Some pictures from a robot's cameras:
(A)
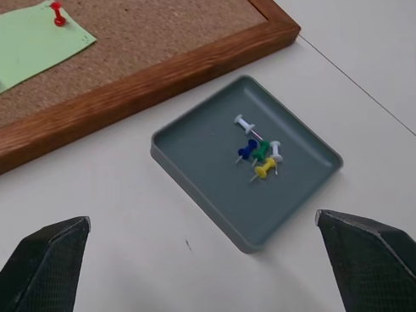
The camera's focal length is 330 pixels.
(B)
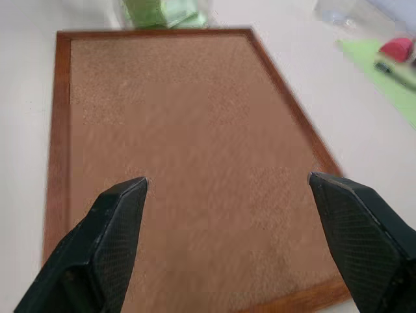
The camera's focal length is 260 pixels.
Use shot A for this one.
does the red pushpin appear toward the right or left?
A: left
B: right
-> A: left
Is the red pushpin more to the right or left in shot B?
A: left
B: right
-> B: right
